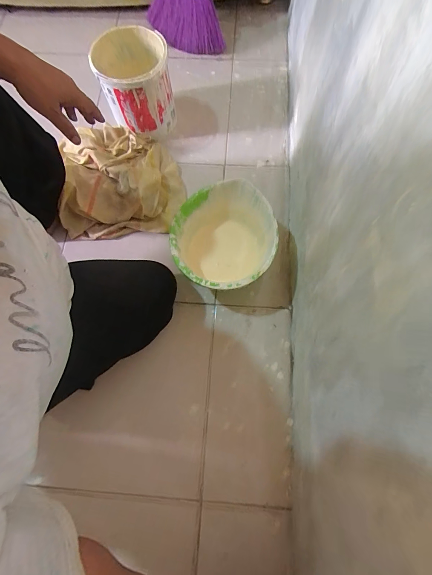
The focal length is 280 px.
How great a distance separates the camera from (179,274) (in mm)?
708

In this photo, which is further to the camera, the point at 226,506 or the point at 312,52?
the point at 312,52

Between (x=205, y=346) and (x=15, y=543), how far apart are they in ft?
1.554

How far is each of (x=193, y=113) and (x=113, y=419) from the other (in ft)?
3.096

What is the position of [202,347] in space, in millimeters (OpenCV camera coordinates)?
(-33, 141, 661)

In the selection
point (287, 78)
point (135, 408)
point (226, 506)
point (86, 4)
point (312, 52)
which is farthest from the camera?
point (86, 4)

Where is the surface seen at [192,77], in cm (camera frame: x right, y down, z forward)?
(-8.7, -79.1, 105.8)

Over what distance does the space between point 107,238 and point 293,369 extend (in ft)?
1.857

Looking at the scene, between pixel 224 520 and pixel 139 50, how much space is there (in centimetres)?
113.4

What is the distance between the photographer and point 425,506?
21.3 cm

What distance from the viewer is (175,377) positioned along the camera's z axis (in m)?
0.667

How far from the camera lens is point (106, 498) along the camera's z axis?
1.870 ft

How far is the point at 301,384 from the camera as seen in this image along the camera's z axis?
59.4 centimetres

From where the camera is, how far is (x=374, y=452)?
28.9 centimetres

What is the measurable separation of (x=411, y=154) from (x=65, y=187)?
29.39 inches

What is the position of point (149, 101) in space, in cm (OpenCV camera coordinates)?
(-17.4, -48.6, 73.4)

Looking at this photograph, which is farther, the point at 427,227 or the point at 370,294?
the point at 370,294

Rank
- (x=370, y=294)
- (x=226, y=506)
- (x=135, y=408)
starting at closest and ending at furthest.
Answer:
(x=370, y=294)
(x=226, y=506)
(x=135, y=408)

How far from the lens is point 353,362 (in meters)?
0.345

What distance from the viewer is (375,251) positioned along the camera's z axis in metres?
0.320

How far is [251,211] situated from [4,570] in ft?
2.129

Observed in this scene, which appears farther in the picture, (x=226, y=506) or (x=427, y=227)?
(x=226, y=506)

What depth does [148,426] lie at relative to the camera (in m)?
0.625
